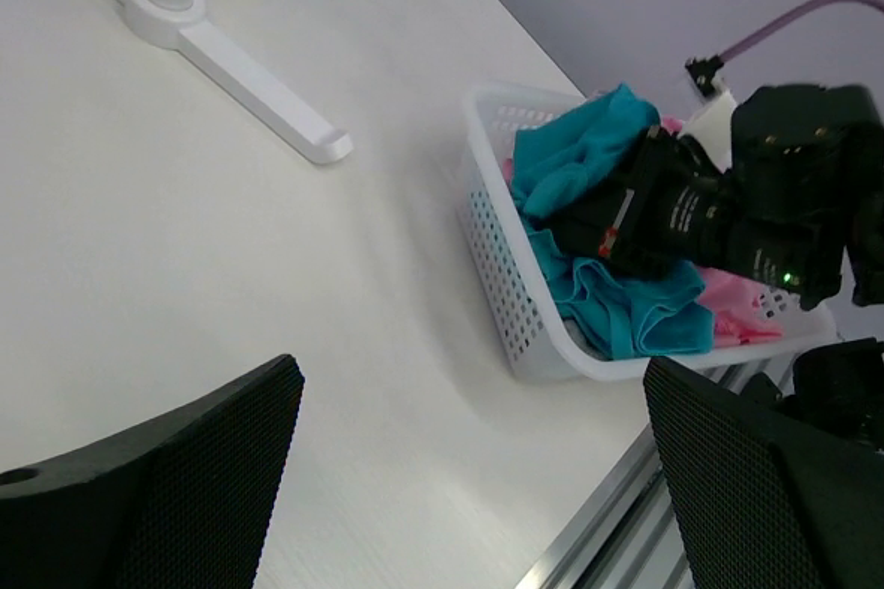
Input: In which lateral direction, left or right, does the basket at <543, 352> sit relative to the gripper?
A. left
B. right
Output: B
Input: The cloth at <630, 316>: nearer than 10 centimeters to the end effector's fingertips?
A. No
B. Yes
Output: A
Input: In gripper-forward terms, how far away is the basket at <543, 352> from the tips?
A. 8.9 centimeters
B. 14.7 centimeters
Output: B
